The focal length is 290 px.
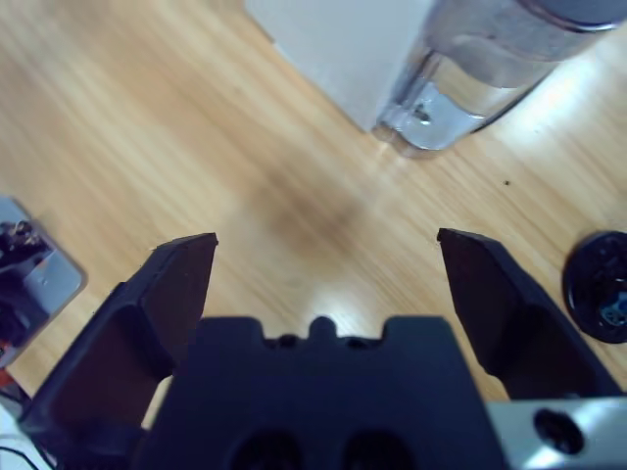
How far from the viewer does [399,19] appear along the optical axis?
0.510 feet

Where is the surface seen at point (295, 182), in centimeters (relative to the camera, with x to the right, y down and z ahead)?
(-2.4, -6.1, 27.1)

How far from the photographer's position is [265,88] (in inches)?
10.83

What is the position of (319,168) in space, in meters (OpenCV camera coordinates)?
(-0.002, -0.075, 0.273)

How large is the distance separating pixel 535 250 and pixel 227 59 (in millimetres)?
348

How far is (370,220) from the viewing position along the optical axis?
10.76 inches

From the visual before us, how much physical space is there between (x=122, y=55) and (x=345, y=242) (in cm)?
27.3

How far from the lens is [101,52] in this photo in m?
0.266

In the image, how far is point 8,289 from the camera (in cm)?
22.5

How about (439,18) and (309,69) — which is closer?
(439,18)

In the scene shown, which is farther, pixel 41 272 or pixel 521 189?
pixel 521 189

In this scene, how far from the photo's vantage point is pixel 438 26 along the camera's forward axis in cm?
15.0

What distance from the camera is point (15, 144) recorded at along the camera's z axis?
0.836ft

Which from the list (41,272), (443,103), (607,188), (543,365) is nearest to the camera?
(543,365)

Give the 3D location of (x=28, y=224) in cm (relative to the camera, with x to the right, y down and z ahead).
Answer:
(-24.5, -2.0, 23.8)

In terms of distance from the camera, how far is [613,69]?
304 mm

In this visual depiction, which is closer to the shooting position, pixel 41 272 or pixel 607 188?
pixel 41 272

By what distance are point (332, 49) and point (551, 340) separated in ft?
0.754

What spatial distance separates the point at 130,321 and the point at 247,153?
0.226 m

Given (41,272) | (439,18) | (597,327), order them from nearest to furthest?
(439,18) → (41,272) → (597,327)

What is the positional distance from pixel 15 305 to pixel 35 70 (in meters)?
0.217

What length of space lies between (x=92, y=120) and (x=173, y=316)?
0.277 meters

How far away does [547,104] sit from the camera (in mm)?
295
